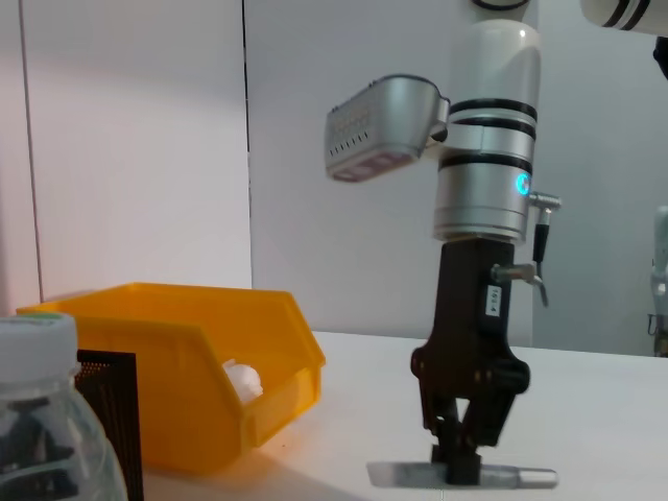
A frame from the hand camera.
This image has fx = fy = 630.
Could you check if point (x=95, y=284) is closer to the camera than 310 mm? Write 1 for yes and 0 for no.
0
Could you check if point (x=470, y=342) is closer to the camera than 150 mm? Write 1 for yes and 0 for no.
0
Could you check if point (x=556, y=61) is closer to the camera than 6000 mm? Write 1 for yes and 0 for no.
1
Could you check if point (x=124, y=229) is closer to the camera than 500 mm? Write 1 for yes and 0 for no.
0
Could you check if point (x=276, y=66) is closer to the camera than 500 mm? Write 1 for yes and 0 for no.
0
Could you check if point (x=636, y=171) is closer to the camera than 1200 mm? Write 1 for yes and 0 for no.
0
